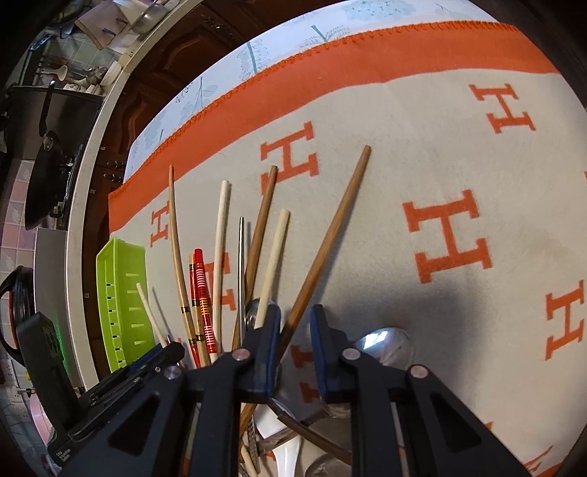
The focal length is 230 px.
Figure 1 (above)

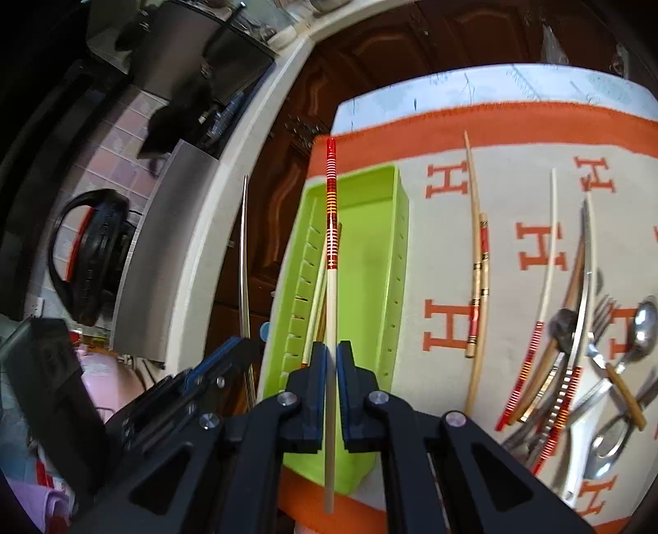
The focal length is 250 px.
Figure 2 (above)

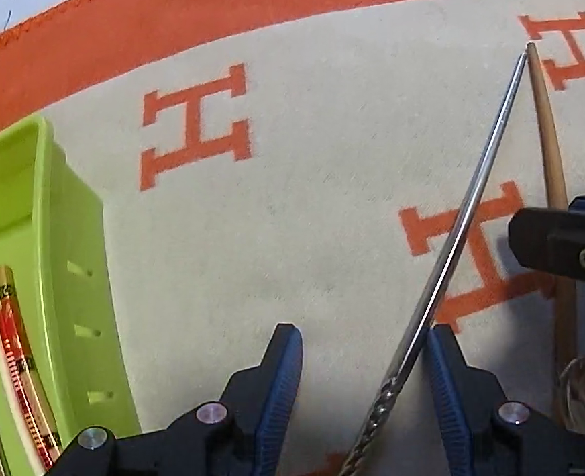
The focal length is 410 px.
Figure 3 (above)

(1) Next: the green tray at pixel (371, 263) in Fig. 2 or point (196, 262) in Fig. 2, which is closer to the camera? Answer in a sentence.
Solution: In the depth comparison of the green tray at pixel (371, 263) in Fig. 2 and point (196, 262) in Fig. 2, the closer one is the green tray at pixel (371, 263) in Fig. 2.
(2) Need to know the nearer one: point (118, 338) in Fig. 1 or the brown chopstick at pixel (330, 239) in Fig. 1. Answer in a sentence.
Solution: Out of point (118, 338) in Fig. 1 and the brown chopstick at pixel (330, 239) in Fig. 1, closest to the camera is the brown chopstick at pixel (330, 239) in Fig. 1.
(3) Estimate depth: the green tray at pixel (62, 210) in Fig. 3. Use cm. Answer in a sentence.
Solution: Seen from the camera, the green tray at pixel (62, 210) in Fig. 3 lies at a depth of 11.9 cm.
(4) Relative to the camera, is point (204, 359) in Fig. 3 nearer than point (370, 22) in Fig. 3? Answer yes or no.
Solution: yes
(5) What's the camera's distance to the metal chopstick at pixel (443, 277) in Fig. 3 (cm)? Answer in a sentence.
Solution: In camera coordinates, the metal chopstick at pixel (443, 277) in Fig. 3 has a depth of 12.7 cm.
